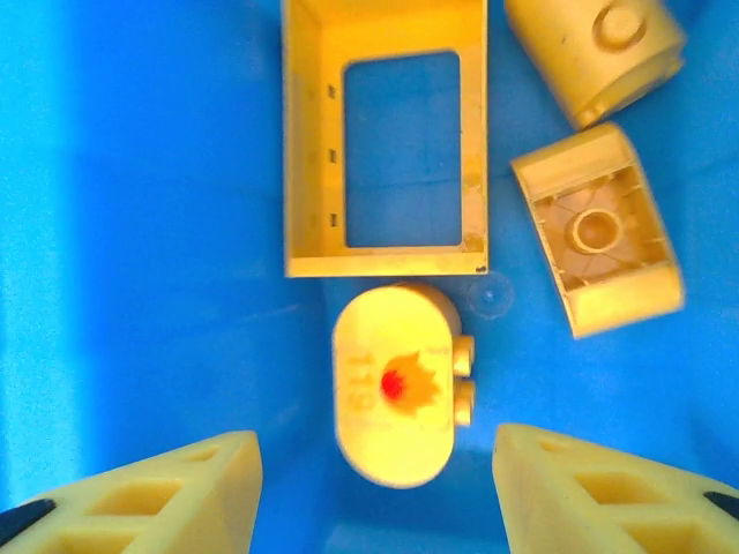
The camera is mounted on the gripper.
Query: Camera frame question: should the TCP go up or down to point at the blue bin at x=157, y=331?
Result: Up in the wrist-cam view.
Query: On which side, left or right, of the fingers is the blue bin?
Result: I'm going with left.
Query: how far ahead of the gripper tips is the blue bin along its axis
Result: Still 1.3 centimetres.
